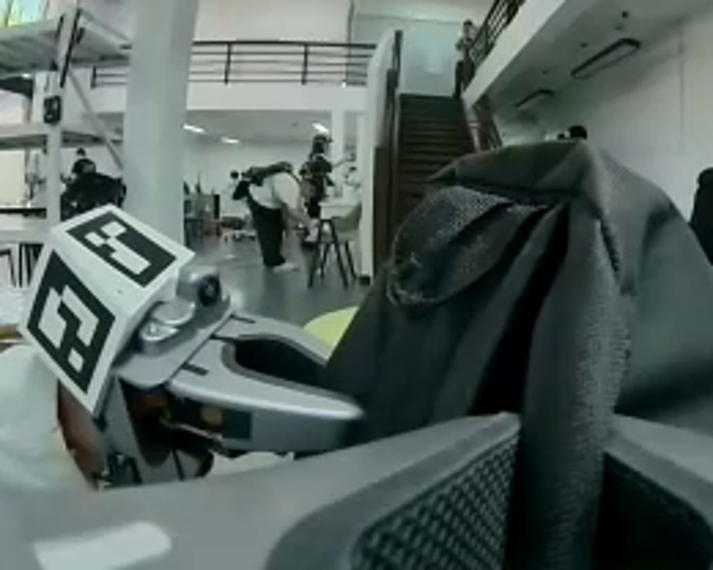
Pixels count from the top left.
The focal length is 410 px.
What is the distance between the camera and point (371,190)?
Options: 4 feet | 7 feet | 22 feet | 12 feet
12 feet

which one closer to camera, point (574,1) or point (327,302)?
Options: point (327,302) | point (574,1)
point (574,1)

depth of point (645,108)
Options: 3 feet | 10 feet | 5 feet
10 feet

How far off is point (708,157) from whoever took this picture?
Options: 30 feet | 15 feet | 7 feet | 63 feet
7 feet

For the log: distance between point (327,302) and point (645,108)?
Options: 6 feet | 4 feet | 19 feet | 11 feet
11 feet

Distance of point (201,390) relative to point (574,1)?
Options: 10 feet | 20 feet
10 feet

